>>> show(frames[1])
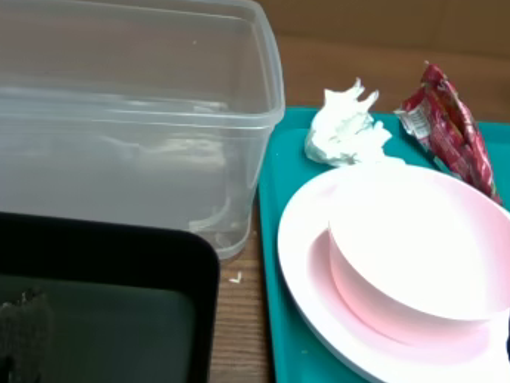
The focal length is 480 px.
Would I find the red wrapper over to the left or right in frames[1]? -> right
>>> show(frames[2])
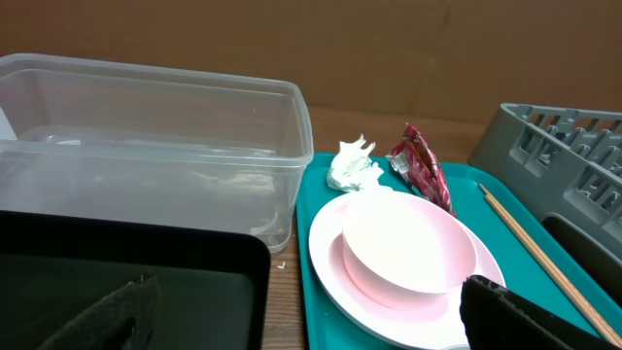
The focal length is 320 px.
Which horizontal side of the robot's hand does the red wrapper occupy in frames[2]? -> right
